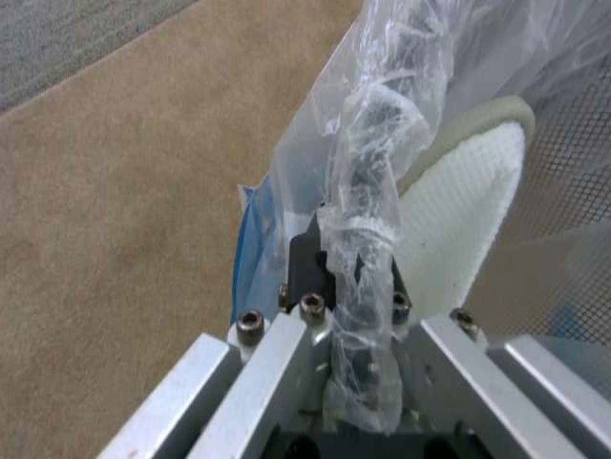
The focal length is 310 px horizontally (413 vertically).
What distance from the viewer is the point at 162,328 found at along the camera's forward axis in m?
0.410

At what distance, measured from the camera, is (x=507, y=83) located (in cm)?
14.6

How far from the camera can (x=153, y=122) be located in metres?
0.537

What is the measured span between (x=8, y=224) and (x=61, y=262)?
3.20 inches

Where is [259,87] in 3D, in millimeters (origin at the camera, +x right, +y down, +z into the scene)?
(-95, -228, 645)

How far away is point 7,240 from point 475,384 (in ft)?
1.787

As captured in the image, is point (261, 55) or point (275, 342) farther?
point (261, 55)

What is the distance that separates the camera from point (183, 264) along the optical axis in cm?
45.3

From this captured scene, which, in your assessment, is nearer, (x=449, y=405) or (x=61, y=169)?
(x=449, y=405)

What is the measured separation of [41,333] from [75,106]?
29.0 centimetres

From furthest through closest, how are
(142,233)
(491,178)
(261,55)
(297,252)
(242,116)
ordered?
(261,55) → (242,116) → (142,233) → (491,178) → (297,252)

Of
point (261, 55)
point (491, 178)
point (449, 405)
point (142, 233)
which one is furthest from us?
point (261, 55)

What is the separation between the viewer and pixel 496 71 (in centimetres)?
14.1

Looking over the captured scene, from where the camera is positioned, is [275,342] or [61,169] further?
[61,169]

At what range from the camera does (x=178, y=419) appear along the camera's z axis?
64 mm

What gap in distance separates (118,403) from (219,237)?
0.685 feet

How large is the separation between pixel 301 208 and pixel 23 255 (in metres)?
0.443

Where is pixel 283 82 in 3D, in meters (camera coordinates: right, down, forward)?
(-0.048, -0.244, 0.670)

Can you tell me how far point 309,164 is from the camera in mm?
148

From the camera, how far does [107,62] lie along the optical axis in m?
0.564

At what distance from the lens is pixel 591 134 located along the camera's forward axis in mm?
172

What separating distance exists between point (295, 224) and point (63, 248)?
0.419 metres

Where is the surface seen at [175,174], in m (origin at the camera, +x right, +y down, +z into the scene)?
(-0.215, -0.072, 0.508)
